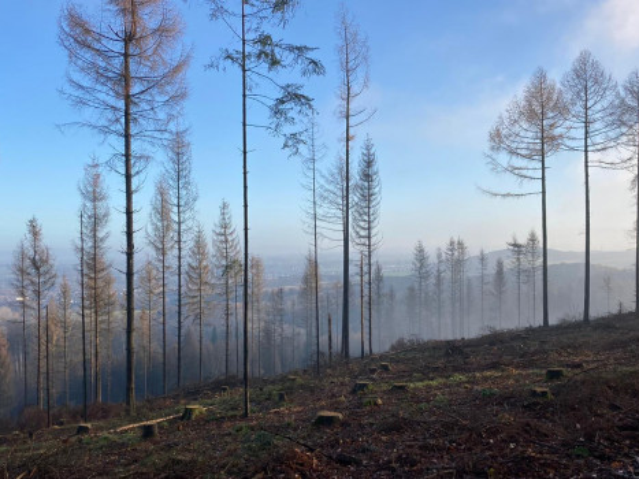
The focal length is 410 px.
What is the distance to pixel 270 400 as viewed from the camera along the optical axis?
11162 millimetres

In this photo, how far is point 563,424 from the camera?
5.86m

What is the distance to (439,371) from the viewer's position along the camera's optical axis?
42.8 ft

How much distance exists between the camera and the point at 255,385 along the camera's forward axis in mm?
16405

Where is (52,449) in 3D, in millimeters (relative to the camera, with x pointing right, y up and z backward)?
(-4923, -3873, -7337)

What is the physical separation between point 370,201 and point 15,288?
71.0 feet

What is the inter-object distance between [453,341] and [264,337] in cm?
4040

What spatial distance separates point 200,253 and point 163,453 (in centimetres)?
2217

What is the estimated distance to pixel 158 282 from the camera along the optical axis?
27.4 metres

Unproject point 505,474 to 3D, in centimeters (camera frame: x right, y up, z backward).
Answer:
(196, -248, -440)

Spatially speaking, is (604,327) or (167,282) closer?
(604,327)

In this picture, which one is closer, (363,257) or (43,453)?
(43,453)

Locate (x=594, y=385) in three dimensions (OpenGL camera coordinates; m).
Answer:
(4.58, -2.44, -7.02)

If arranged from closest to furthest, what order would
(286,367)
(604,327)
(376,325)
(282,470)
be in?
(282,470)
(604,327)
(286,367)
(376,325)

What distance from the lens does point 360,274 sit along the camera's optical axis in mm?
21130

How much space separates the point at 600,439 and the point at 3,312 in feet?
270

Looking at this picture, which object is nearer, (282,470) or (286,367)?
(282,470)

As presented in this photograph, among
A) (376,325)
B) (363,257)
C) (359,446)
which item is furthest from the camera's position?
(376,325)

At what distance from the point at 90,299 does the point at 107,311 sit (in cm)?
565

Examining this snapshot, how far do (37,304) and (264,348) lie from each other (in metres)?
37.1

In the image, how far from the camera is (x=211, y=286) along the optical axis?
28.9m

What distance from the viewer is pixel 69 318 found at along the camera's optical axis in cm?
3215

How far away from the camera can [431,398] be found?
27.9 ft
